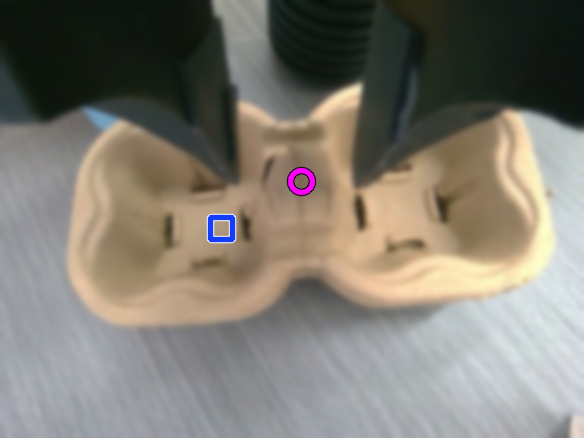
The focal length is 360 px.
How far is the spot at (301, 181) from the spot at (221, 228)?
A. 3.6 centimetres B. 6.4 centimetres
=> B
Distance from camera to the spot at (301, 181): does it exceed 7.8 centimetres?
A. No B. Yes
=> B
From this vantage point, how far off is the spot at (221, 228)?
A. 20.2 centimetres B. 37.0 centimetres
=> A
